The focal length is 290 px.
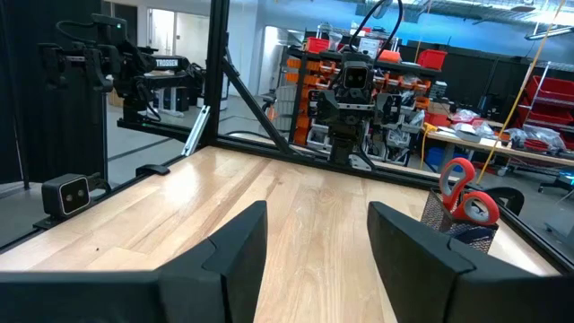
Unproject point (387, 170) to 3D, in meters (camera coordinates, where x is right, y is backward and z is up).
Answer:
(0.264, -0.772, -0.022)

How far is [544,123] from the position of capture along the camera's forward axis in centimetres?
382.8

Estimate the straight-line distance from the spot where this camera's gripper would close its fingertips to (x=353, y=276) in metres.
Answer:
0.300

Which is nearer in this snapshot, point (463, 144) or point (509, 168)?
point (463, 144)

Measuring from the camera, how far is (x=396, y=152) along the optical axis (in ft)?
7.582

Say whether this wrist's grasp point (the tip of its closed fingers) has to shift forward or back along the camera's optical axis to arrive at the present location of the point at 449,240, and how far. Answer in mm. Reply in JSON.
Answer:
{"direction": "back", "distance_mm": 36}

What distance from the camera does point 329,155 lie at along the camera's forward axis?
2.524ft

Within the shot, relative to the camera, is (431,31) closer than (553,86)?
No

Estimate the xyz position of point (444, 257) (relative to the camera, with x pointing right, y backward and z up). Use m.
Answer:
(0.034, -0.063, -0.021)

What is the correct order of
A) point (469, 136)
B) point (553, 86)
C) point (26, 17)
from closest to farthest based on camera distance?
point (26, 17), point (469, 136), point (553, 86)

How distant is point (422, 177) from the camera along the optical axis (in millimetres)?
767

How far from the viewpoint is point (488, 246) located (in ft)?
1.121

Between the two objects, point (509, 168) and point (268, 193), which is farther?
point (509, 168)

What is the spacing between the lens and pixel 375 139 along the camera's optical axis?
2.322 m

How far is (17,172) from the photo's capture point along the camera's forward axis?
193.4cm

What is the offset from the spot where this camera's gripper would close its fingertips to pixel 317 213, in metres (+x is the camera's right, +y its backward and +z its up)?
(0.042, -0.411, -0.073)

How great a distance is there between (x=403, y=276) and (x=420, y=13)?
17.307 feet

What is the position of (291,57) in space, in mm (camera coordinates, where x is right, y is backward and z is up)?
(27, -2579, 934)

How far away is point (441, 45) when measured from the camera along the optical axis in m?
4.268

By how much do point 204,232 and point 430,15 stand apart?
5.148 meters

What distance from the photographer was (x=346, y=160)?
74.8cm

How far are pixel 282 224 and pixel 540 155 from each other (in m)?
2.404

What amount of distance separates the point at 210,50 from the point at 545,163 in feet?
9.181

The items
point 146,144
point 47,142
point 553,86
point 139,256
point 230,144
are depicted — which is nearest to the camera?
point 139,256

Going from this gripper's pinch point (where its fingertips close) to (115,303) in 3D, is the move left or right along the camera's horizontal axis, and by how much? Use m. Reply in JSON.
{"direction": "left", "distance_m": 0.032}

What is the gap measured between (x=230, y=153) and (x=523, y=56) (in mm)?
5286

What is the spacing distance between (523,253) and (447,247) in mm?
576
